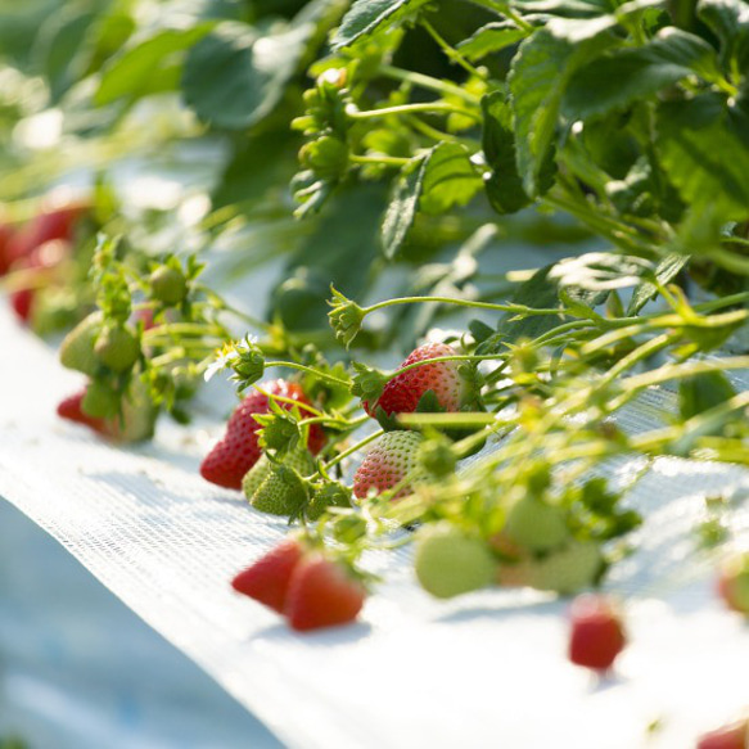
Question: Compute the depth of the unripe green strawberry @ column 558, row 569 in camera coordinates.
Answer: approx. 57.1 cm

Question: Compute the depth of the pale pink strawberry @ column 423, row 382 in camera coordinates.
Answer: approx. 68.6 cm

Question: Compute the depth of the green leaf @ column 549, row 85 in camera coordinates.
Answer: approx. 61.8 cm

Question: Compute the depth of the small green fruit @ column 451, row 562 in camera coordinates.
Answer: approx. 55.5 cm

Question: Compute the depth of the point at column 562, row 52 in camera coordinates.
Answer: approx. 60.6 cm

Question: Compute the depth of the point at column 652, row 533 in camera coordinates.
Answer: approx. 59.4 cm

